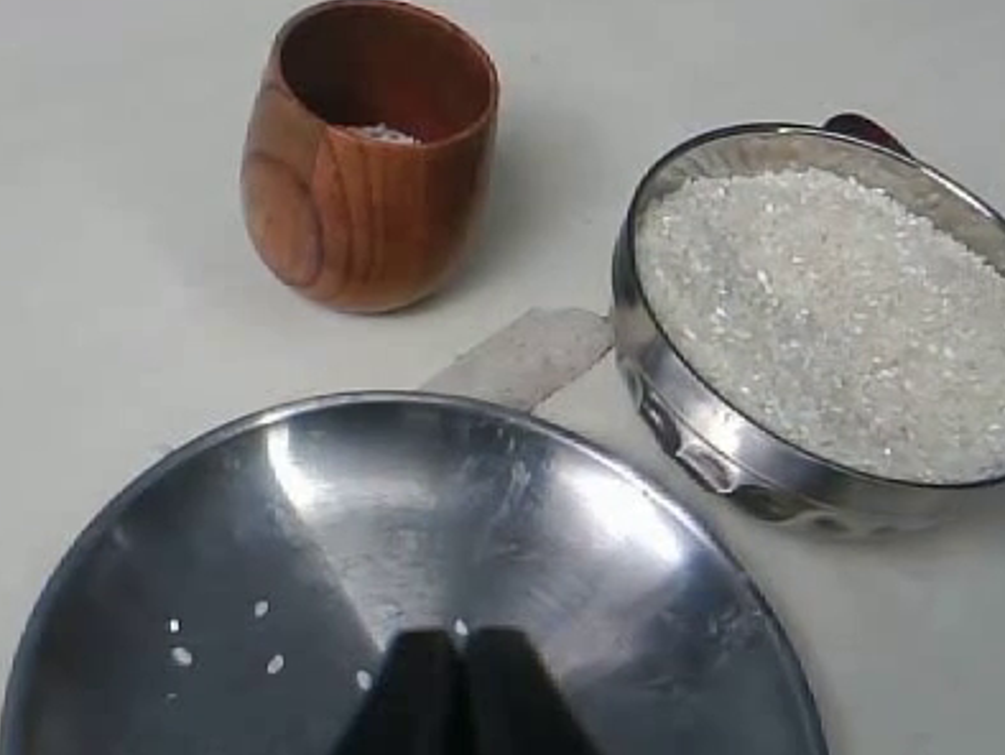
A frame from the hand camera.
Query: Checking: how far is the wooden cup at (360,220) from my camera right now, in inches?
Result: 13.9 in
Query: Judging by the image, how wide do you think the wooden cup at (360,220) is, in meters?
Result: 0.069 m
